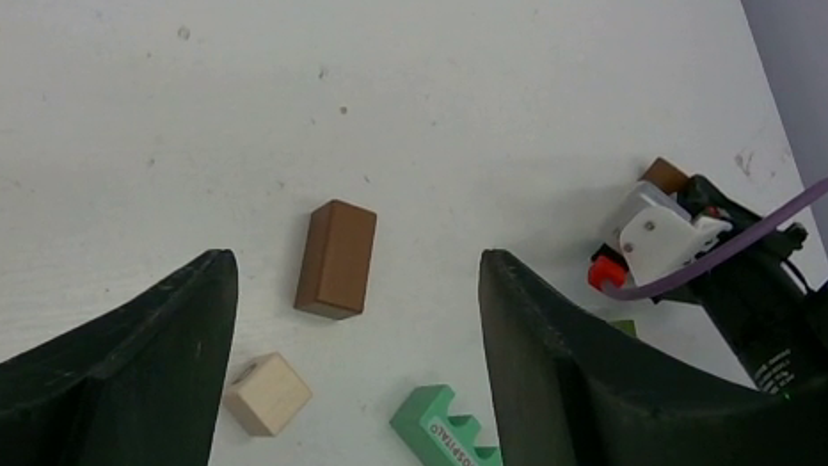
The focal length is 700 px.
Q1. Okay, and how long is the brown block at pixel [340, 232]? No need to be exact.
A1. About 65 mm.

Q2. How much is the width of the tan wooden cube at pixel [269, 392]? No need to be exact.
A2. It measures about 35 mm.

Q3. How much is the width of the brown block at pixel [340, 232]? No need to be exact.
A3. It measures about 38 mm.

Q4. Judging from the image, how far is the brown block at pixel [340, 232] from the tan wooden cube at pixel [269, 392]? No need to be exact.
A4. Straight line: 95 mm.

